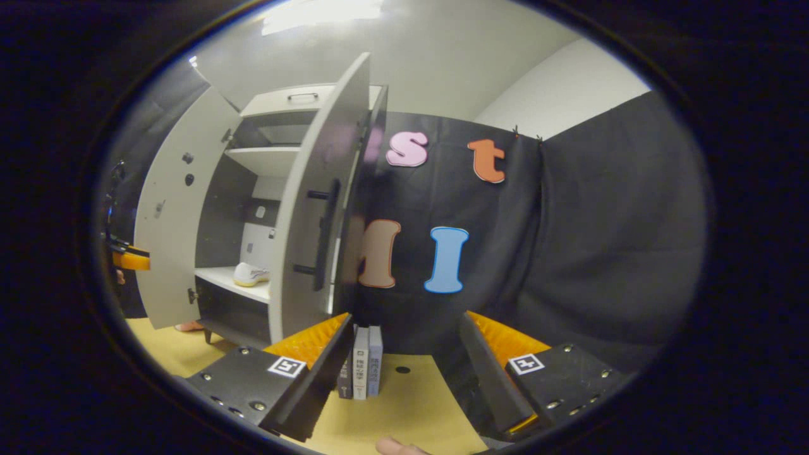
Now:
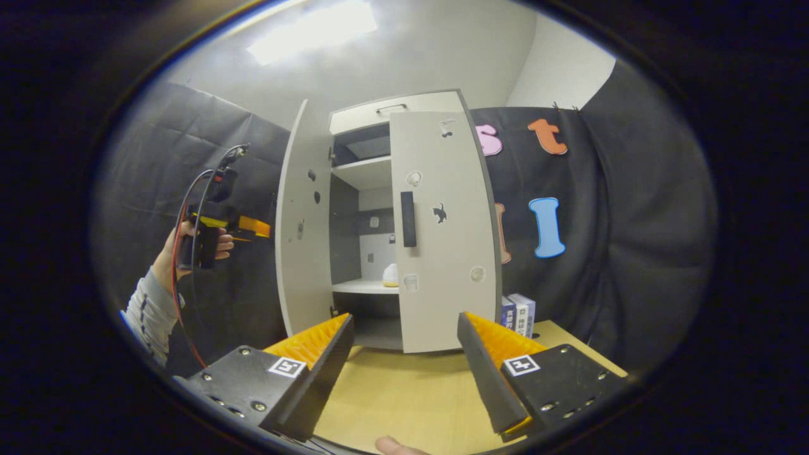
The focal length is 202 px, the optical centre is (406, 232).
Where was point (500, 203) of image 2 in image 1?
[396, 222]
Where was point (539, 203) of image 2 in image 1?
[444, 232]
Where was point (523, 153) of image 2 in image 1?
[447, 172]
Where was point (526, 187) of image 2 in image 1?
[436, 210]
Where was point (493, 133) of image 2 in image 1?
[423, 142]
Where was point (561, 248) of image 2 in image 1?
[457, 286]
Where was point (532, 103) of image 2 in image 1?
[492, 122]
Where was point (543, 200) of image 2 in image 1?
[451, 229]
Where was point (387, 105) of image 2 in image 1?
[302, 93]
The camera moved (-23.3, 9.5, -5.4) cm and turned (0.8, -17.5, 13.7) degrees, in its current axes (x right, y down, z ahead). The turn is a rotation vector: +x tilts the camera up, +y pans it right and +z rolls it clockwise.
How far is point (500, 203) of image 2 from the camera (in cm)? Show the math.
In image 1: (396, 222)
Lens distortion: too large to triangulate
Depth ~ 87.1 cm
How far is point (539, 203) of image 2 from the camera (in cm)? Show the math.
In image 1: (444, 232)
Lens distortion: too large to triangulate
Depth ~ 81.3 cm
